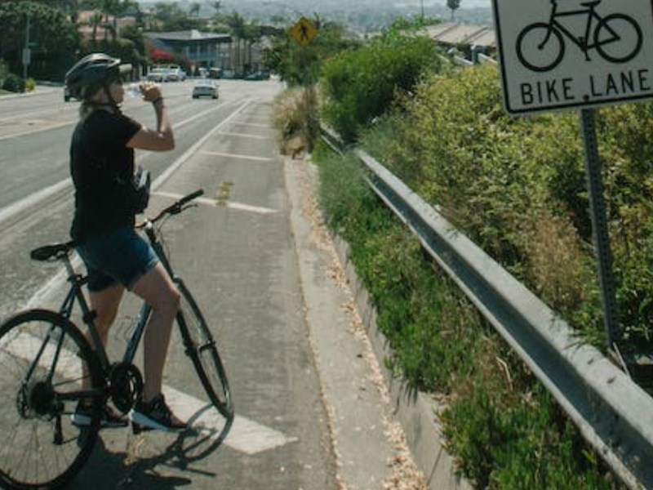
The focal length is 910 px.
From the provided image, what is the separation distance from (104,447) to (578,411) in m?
2.55

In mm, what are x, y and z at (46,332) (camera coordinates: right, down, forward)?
(-1354, 424, 4406)

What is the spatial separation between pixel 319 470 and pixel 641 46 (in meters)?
2.55

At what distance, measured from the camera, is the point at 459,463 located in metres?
4.14

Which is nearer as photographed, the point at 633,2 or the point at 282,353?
the point at 633,2

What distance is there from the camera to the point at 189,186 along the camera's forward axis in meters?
15.2

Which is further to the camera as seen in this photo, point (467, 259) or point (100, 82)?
point (467, 259)

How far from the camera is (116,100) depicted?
180 inches

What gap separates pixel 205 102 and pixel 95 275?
54.7m

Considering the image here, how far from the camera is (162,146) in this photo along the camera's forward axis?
4609 millimetres

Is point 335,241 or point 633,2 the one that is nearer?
point 633,2

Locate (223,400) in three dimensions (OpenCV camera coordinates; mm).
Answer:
(-603, 909, 5332)

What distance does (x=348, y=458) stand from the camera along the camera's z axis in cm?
481

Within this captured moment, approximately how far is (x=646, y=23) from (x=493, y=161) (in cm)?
272

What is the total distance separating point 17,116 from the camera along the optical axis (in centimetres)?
3634

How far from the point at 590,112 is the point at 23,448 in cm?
306

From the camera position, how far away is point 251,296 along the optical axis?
8.09 metres

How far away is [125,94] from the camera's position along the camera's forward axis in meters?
4.89

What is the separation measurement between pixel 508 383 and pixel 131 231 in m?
2.06

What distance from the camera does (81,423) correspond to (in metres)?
4.51

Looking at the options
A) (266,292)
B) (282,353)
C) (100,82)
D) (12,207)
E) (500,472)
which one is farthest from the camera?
(12,207)

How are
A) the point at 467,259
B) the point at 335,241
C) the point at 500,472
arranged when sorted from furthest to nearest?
the point at 335,241 > the point at 467,259 > the point at 500,472

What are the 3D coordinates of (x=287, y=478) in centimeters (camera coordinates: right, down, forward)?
(-19, 117, 457)
